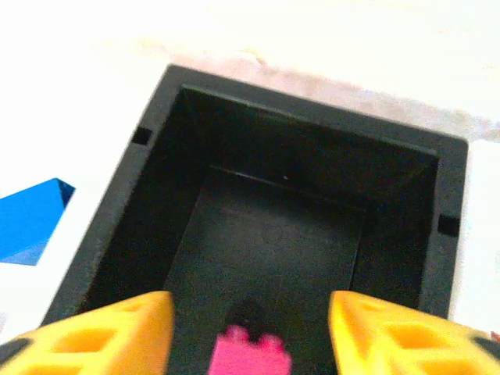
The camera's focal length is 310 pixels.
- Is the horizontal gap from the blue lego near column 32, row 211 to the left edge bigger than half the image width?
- no
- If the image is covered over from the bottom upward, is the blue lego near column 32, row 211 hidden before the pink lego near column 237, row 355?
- no
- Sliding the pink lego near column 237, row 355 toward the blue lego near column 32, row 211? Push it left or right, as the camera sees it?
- left
